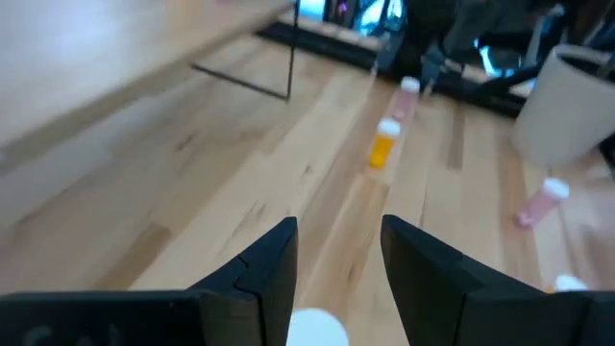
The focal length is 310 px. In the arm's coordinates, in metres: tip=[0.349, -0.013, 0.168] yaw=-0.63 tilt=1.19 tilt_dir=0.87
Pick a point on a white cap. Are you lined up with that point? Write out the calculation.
White cap: at (317, 328)
Going straight down, the gripper lands: below the picture
Gap right in the picture ≈ 0.014 m
Gap up in the picture ≈ 0.010 m
Picture right, in the arm's axes = (cos(yaw), sin(yaw)) = (cos(-0.63), sin(-0.63)) = (0.808, -0.589)
Picture up, in the arm's axes = (-sin(yaw), cos(yaw)) = (0.589, 0.808)
Move = gap right · picture right + gap up · picture up = 0.014 · (0.808, -0.589) + 0.010 · (0.589, 0.808) = (0.017, 0.000) m
New position = tip + move = (0.349, -0.013) + (0.017, 0.000) = (0.366, -0.013) m
Length of the move = √(0.017² + 0.000²) = 0.017 m
Lined up (within 0.02 m)? 0.017 < 0.02, so yes
